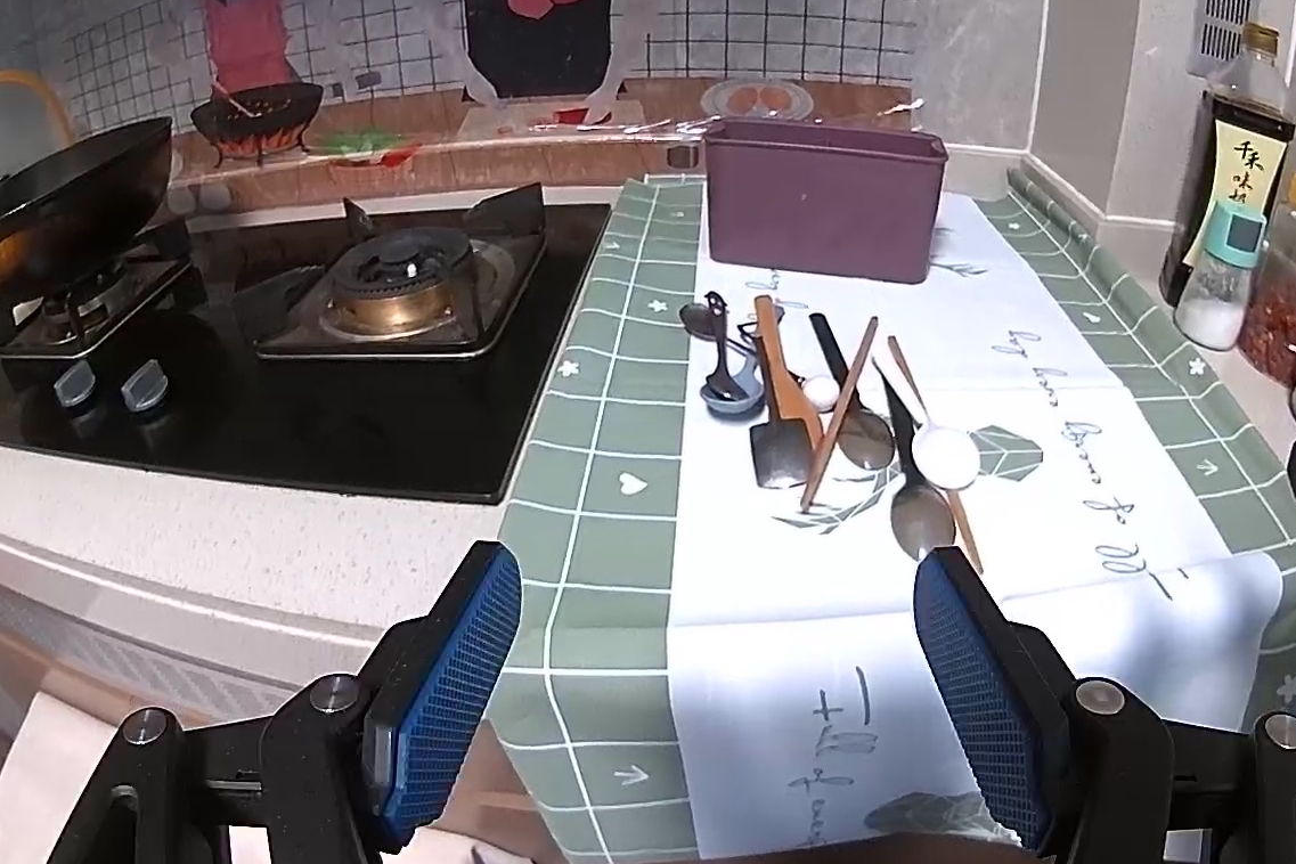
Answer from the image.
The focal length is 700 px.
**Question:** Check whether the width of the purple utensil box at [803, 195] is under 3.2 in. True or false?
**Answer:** False

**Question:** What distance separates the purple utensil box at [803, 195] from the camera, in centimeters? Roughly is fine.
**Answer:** Roughly 53 cm from the viewpoint.

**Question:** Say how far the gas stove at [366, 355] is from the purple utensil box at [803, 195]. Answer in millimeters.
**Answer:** It's about 347 mm.

